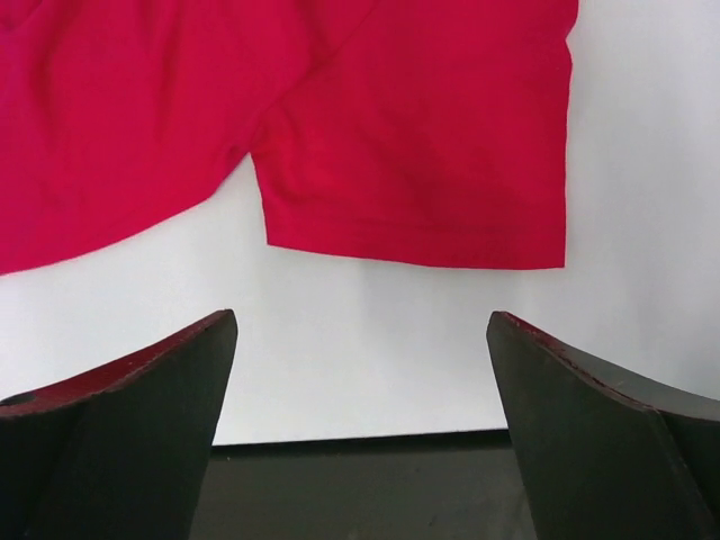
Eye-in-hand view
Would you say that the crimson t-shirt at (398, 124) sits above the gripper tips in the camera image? Yes.
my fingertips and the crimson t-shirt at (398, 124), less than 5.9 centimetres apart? No.
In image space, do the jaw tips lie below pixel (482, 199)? Yes.
